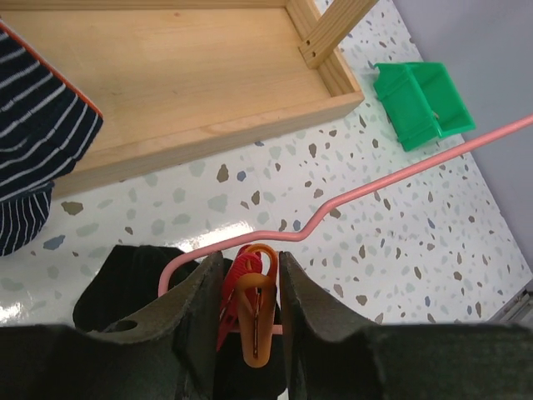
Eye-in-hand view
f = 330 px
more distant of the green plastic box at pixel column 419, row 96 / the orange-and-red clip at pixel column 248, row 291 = The green plastic box
